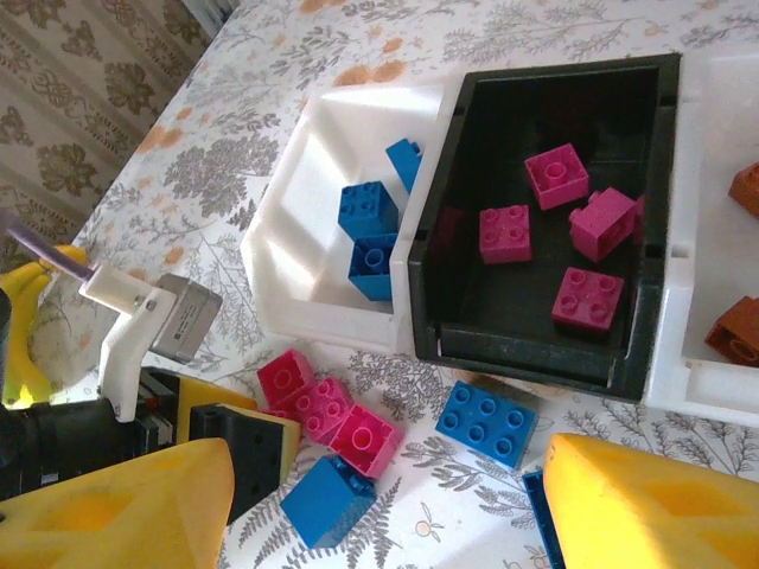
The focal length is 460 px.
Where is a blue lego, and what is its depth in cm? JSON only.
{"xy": [368, 206], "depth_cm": 32.5}
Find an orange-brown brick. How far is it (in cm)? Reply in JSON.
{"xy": [733, 337], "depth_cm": 22.5}
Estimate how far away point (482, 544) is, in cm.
24.7
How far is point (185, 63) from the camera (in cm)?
69.1
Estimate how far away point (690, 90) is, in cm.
23.2
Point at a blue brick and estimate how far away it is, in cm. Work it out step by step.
Pixel: (327, 503)
Edge pixels: (300, 533), (356, 471)
Size in the image = √((356 − 300)² + (533 − 471)²) = 84 px
Actual size ≈ 4.5 cm
Depth = focal length × actual size / size in the image = 460 × 4.5 / 84 = 24.6 cm
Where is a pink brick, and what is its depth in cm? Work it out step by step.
Pixel: (557, 174)
Edge pixels: (548, 150), (567, 202)
Size in the image = √((567 − 548)² + (202 − 150)²) = 55 px
Actual size ≈ 3.7 cm
Depth = focal length × actual size / size in the image = 460 × 3.7 / 55 = 30.9 cm
